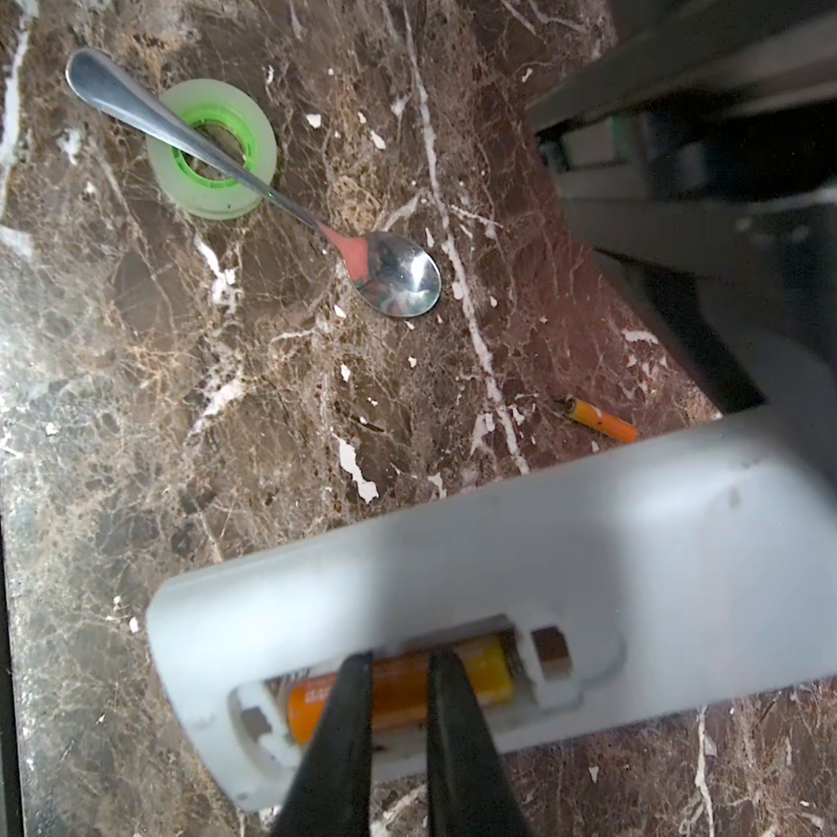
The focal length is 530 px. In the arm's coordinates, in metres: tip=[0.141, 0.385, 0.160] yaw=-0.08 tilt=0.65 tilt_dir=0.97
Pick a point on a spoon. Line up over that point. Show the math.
Spoon: pixel (399, 283)
Where the gripper would land: (390, 682)
Gap right in the picture ≈ 0.049 m
Gap up in the picture ≈ 0.099 m
Picture right, in the arm's axes = (cos(yaw), sin(yaw)) = (cos(-0.08), sin(-0.08)) = (0.997, -0.080)
Picture up, in the arm's axes = (-sin(yaw), cos(yaw)) = (0.080, 0.997)
Move = gap right * picture right + gap up * picture up = 0.049 * (0.997, -0.080) + 0.099 * (0.080, 0.997) = (0.057, 0.095) m
Target = tip + move = (0.141, 0.385) + (0.057, 0.095) = (0.198, 0.480) m
Distance to move = sqrt(0.057^2 + 0.095^2) = 0.111 m
Already lined up (within 0.02 m)? 0.111 >= 0.02, so no
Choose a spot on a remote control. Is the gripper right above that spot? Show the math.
Remote control: pixel (590, 544)
Where the gripper would land: (390, 682)
Gap right in the picture ≈ 0.026 m
Gap up in the picture ≈ 0.024 m
Picture right, in the arm's axes = (cos(yaw), sin(yaw)) = (cos(-0.08), sin(-0.08)) = (0.997, -0.080)
Picture up, in the arm's axes = (-sin(yaw), cos(yaw)) = (0.080, 0.997)
Move = gap right * picture right + gap up * picture up = 0.026 * (0.997, -0.080) + 0.024 * (0.080, 0.997) = (0.028, 0.022) m
Target = tip + move = (0.141, 0.385) + (0.028, 0.022) = (0.169, 0.407) m
Distance to move = sqrt(0.028^2 + 0.022^2) = 0.036 m
Lined up (within 0.02 m)? 0.036 >= 0.02, so no
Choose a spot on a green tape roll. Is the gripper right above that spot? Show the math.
Green tape roll: pixel (177, 172)
Where the gripper would land: (390, 682)
Gap right in the picture ≈ -0.042 m
Gap up in the picture ≈ 0.137 m
Picture right, in the arm's axes = (cos(yaw), sin(yaw)) = (cos(-0.08), sin(-0.08)) = (0.997, -0.080)
Picture up, in the arm's axes = (-sin(yaw), cos(yaw)) = (0.080, 0.997)
Move = gap right * picture right + gap up * picture up = -0.042 * (0.997, -0.080) + 0.137 * (0.080, 0.997) = (-0.031, 0.140) m
Target = tip + move = (0.141, 0.385) + (-0.031, 0.140) = (0.110, 0.525) m
Distance to move = sqrt((-0.031)^2 + 0.140^2) = 0.143 m
Lined up (within 0.02 m)? 0.143 >= 0.02, so no
